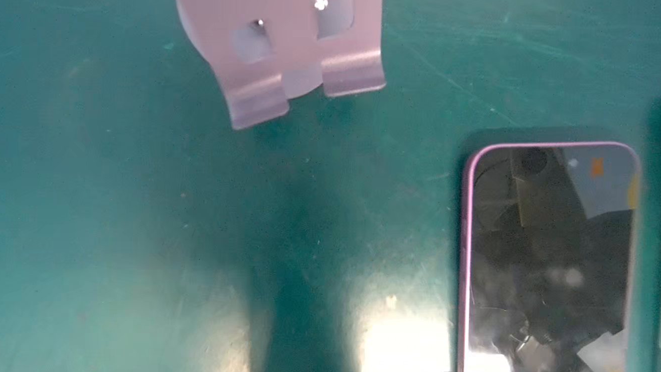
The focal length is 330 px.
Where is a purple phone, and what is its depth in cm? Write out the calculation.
Location: (549, 208)
Opposite edges: (459, 301), (628, 306)
Size in pixels = √((628 − 459)² + (306 − 301)²) = 169 px
True size ≈ 7.5 cm
Distance from the camera = focal length × true size / size in pixels = 330 × 7.5 / 169 = 14.6 cm
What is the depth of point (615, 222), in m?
0.149
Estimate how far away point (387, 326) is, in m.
0.157
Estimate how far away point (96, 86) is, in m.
0.151
